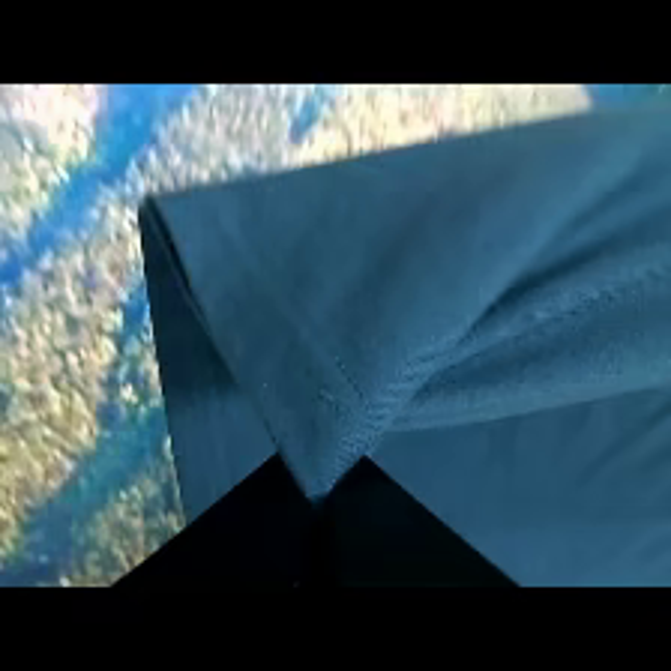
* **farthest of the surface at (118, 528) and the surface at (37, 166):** surface at (118, 528)
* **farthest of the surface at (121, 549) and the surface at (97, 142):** surface at (121, 549)
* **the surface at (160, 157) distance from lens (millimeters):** 255
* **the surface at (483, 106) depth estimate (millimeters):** 274
